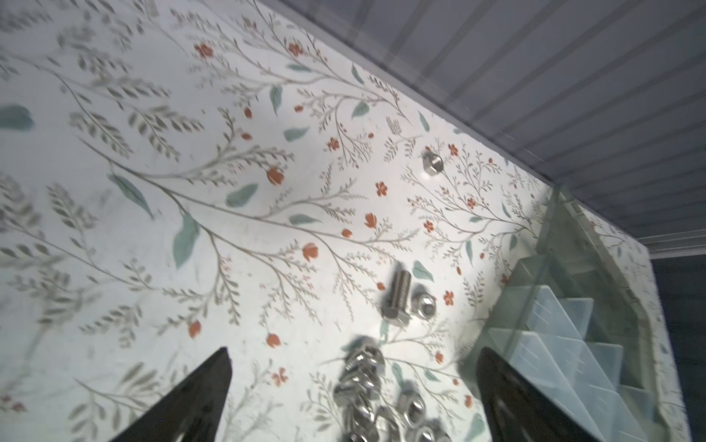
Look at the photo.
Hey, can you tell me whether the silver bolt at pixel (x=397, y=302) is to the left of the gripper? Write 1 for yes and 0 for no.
0

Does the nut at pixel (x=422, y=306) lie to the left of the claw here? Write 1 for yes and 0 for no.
0

